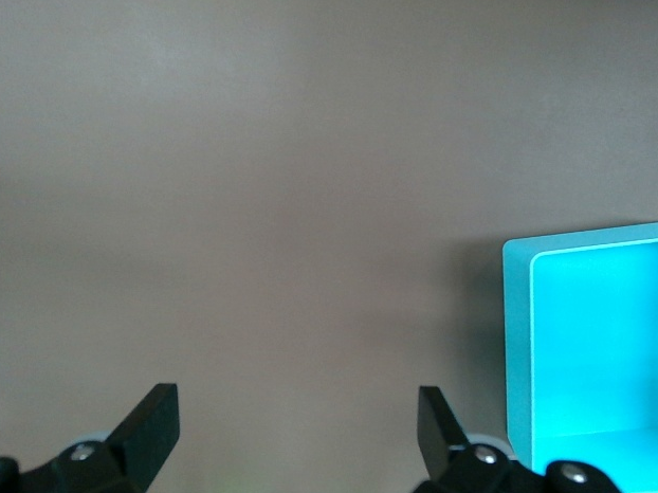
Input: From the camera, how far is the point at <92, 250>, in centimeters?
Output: Around 53.6 centimeters
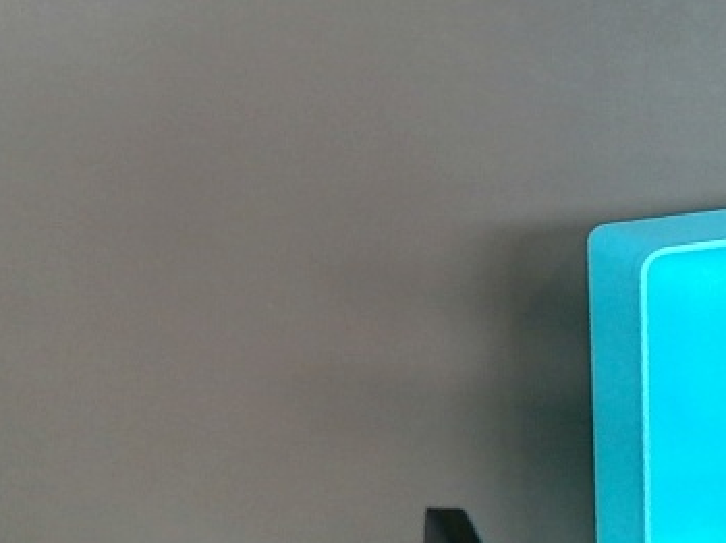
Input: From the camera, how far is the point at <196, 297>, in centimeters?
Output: Around 53.2 centimeters
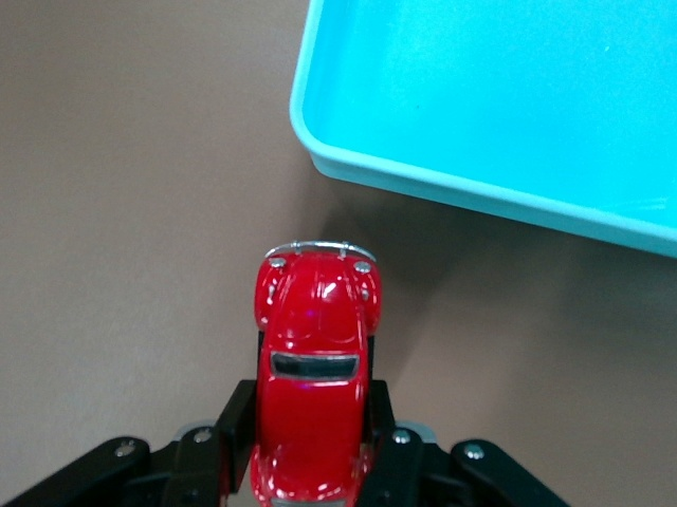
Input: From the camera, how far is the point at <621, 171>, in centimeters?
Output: Around 24.2 centimeters
